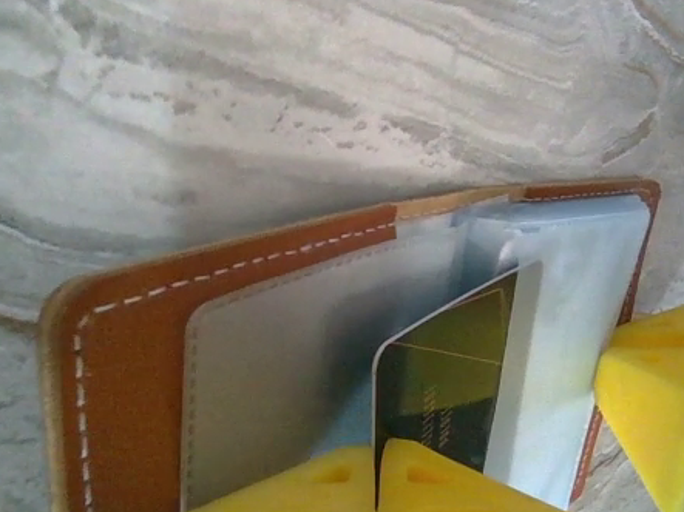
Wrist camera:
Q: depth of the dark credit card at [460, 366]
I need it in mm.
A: approximately 106 millimeters
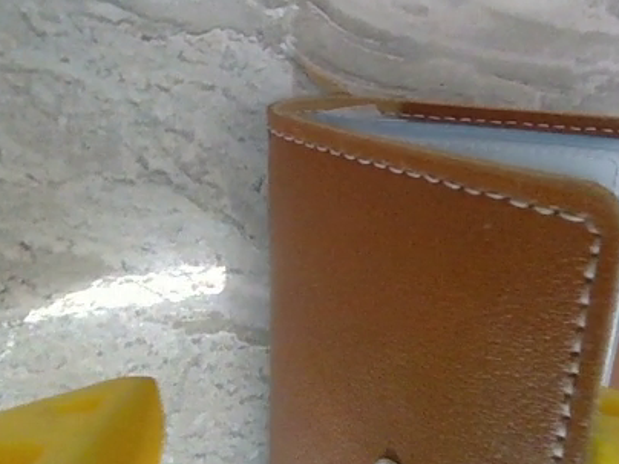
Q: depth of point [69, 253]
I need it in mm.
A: approximately 115 millimeters
